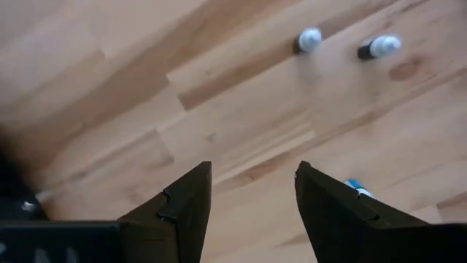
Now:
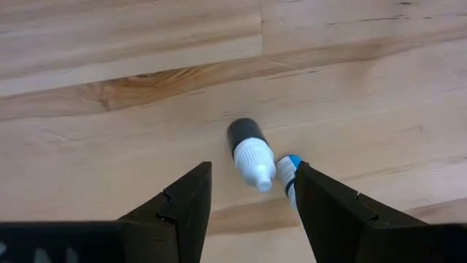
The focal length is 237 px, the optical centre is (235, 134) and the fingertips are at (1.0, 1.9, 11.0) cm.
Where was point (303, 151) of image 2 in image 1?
[355, 175]
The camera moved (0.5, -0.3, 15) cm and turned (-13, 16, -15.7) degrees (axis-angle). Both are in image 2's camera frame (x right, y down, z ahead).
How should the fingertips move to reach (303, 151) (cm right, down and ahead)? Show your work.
Same point in image 1: (355, 175)
Lens distortion: small
Corrected for the turn = (355, 175) rotated by (13, -16, 15.7) degrees = (273, 139)
Disparity in x = 273 - 303 = -30 px
Pixels from centre = 273 - 235 = 38 px
Depth = (focal length × move right - pixels from centre × move ahead) / disparity = (237 × 0.5 - 38 × 15) / (-30) = (118.5 - 570) / (-30) = -451.5 / (-30) = 15.1 cm
Right of the camera = (x - centre x) × depth / focal length = (303 - 235) × 15.1 / 237 = 4.3 cm
Down from the camera = (y - centre y) × depth / focal length = (151 - 134) × 15.1 / 237 = 1.1 cm
Offset = (right, down, depth) - fingertips = (4.3, 1.1, 15.1) - (1.0, 1.9, 11.0) = (3.3, -0.8, 4.1) cm
Would the fingertips close on that exact spot? no
